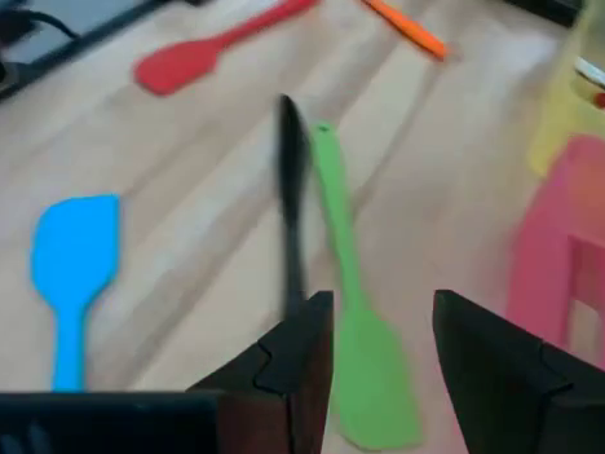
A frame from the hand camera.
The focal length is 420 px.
Once the picture is given a quarter turn to the left, is the blue spatula seen at <74, 259> positioned higher or lower than the green spatula seen at <372, 396>? -> Lower.
From this camera angle, which side of the blue spatula seen at <74, 259> should you search to find the green spatula seen at <372, 396>: right or left? -> Right.
